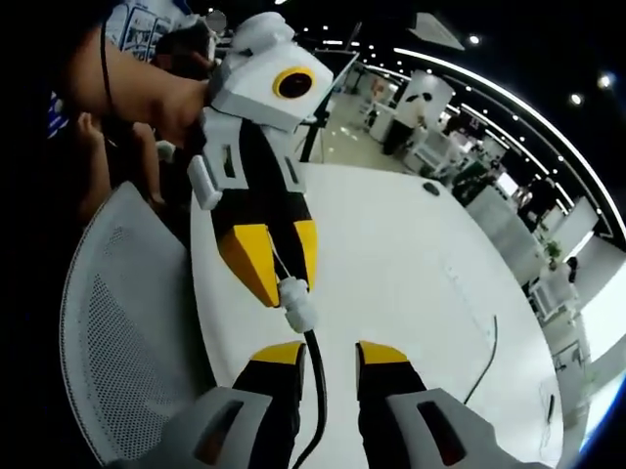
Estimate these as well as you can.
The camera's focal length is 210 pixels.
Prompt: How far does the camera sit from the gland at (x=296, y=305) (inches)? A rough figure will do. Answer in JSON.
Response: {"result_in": 4}

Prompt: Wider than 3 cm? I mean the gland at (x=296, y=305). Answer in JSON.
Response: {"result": false}

